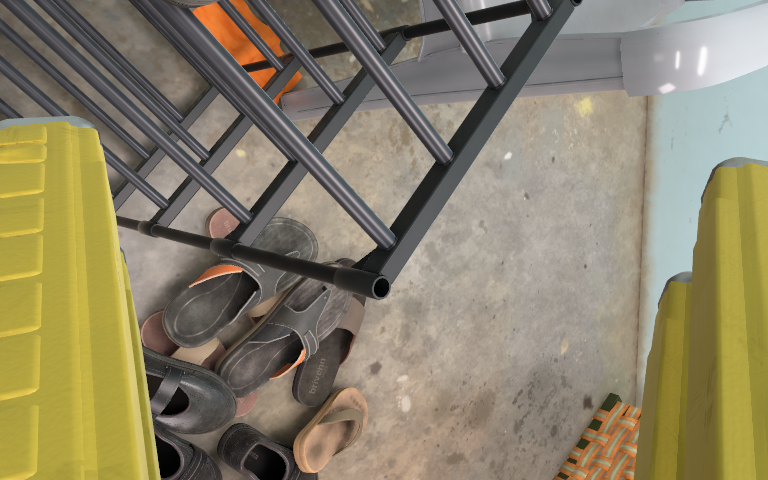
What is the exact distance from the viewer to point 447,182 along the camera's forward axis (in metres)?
0.435

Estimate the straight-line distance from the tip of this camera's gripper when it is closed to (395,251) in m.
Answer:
0.267

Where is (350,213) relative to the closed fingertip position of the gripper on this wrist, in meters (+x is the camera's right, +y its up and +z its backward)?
(-0.024, 0.012, -0.252)

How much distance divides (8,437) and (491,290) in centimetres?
137.2

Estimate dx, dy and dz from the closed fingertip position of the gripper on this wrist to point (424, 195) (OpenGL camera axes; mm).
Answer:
(22, 25, -285)

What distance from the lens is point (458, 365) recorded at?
1371 millimetres

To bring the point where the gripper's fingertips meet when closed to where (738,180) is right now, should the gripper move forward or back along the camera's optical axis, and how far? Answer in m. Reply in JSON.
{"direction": "back", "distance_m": 0.019}

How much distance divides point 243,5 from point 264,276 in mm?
411

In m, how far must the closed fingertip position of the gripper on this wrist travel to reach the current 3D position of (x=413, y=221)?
0.275

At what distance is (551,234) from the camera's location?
4.983 ft

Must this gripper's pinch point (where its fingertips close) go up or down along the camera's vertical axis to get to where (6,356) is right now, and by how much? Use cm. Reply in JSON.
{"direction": "down", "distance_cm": 1.8}

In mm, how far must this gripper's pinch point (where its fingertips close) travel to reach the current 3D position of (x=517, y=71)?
351

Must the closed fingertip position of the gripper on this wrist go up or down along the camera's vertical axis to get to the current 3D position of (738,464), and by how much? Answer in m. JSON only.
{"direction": "down", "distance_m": 0.029}

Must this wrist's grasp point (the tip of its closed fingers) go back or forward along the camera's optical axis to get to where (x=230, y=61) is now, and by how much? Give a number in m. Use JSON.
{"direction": "forward", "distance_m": 0.190}

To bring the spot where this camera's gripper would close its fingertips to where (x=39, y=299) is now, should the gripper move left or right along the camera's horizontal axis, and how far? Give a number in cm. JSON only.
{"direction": "left", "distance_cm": 4.9}

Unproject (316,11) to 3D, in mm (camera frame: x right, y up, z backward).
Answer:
(-110, 373, -1080)

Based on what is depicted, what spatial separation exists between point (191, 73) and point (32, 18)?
0.519 meters

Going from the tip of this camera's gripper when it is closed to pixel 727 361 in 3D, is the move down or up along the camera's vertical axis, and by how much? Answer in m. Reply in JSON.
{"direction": "down", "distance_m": 0.020}

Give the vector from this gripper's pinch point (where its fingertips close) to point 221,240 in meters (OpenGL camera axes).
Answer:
(-0.146, -0.004, -0.432)

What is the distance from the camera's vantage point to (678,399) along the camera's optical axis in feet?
0.397
